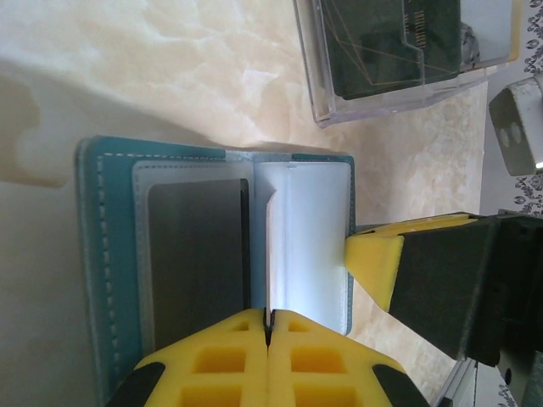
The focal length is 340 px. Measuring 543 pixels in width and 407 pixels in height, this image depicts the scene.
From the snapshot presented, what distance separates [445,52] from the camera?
142 millimetres

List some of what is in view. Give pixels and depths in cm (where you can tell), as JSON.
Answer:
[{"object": "dark grey card", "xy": [194, 254], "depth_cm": 10.2}, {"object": "pale leaf", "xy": [272, 254]}, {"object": "clear box", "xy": [399, 60]}]

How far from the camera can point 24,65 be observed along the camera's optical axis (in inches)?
2.98

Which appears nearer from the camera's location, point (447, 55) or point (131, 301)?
point (131, 301)

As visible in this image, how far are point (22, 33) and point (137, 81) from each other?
1.10 inches

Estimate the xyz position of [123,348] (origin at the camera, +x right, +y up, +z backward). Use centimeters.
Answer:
(-3.5, -3.5, -8.1)

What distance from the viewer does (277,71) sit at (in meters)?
0.140

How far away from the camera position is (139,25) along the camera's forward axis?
95 mm

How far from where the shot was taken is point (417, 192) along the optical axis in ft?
0.932

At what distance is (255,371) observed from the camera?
6.1 centimetres

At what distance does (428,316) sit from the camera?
0.140 m

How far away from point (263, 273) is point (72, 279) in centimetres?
6.0

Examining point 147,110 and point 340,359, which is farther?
point 147,110

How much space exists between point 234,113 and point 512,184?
22.13 inches

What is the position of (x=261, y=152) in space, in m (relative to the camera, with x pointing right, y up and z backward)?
(-0.002, 0.022, -0.135)

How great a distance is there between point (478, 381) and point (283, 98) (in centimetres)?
65.6

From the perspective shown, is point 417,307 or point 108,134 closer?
point 108,134

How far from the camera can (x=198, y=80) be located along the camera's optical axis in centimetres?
11.1
